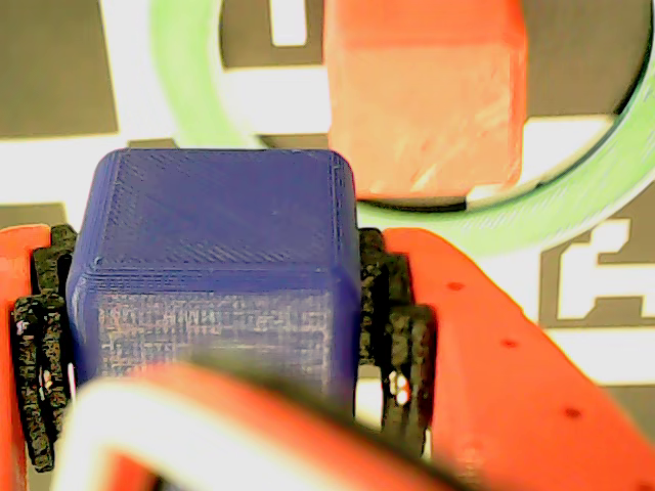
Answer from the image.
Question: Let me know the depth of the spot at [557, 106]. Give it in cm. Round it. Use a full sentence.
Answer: Measured from the camera, the spot at [557, 106] is 12 cm away.

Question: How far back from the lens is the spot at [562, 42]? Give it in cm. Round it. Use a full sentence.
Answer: Looking through the camera, the spot at [562, 42] is about 12 cm away.

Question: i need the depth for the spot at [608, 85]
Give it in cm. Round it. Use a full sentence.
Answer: Relative to the camera, the spot at [608, 85] sits at a depth of 12 cm.

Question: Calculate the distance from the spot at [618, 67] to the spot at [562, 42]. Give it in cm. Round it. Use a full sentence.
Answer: The spot at [618, 67] and the spot at [562, 42] sit about 1 cm from each other.

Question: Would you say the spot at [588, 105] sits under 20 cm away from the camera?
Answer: yes

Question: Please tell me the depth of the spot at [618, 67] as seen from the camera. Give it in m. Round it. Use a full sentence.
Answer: Measured from the camera, the spot at [618, 67] is 0.12 m away.

